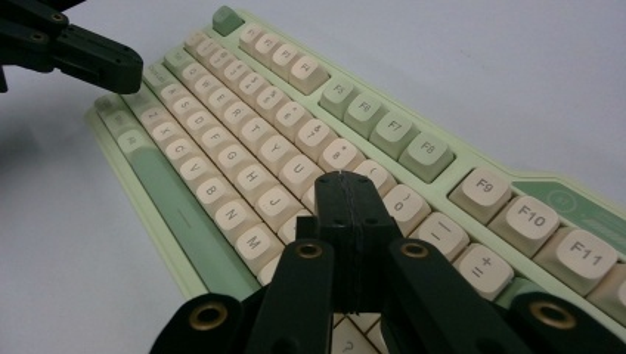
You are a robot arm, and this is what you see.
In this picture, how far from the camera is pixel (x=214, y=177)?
6.4 in.
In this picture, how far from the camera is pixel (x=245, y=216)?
5.9 in.
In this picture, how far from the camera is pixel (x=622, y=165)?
6.4 in.
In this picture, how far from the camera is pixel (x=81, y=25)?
13.5 in.
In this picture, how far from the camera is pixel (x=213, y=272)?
5.5 in.
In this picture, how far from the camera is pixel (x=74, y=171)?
8.8 in.
